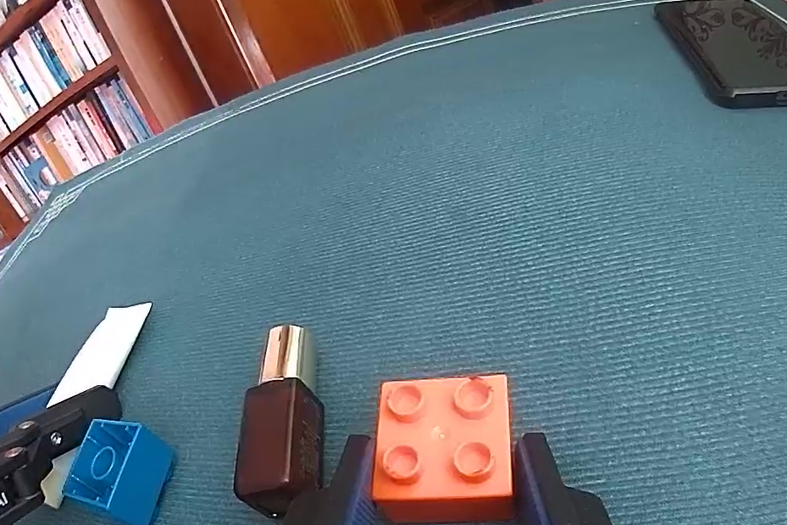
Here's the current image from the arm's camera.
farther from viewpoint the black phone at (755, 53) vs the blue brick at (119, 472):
The black phone.
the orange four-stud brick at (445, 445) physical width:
3cm.
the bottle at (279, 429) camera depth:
14cm.
